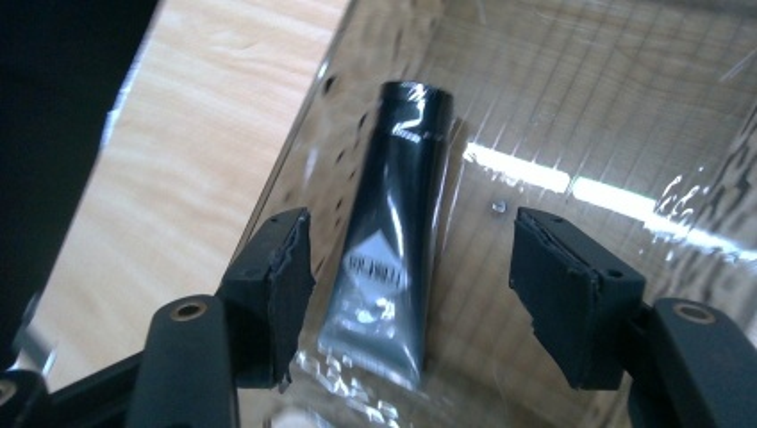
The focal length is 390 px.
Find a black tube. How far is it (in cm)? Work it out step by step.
Position in the image: (393, 241)
Edges: (368, 369), (409, 83)
Size in the image = sqrt((409 - 368)^2 + (369 - 83)^2) = 289 px
Real size: about 14.0 cm
Depth = focal length * real size / size in the image = 390 * 14.0 / 289 = 18.9 cm
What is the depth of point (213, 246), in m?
0.261
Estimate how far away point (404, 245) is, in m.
0.181
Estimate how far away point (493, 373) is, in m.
0.185
